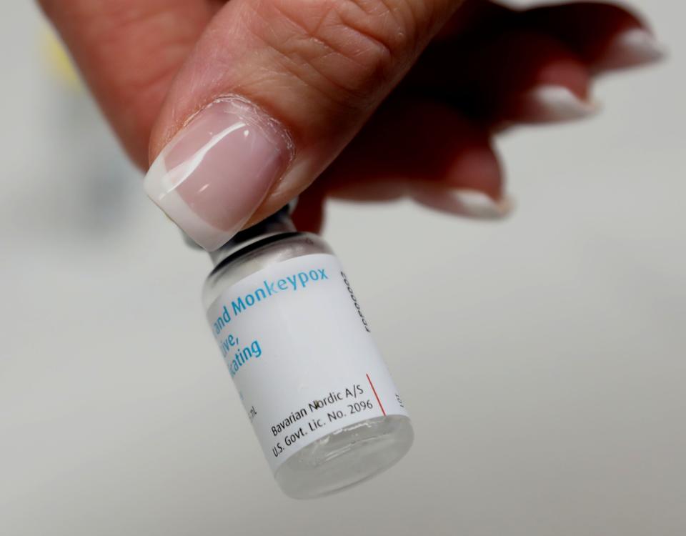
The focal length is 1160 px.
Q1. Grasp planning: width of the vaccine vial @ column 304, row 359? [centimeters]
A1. 1.6

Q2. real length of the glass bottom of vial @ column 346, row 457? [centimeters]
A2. 1.6

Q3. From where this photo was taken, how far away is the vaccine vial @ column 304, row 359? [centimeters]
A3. 12.4

